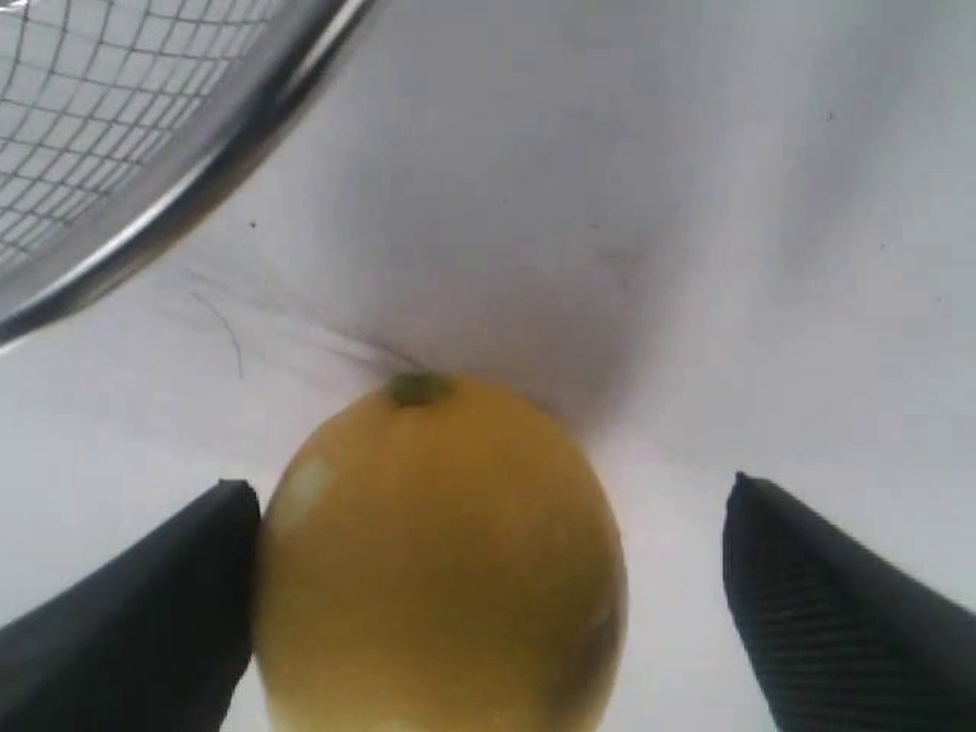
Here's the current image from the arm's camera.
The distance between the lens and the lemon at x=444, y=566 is 9 cm.
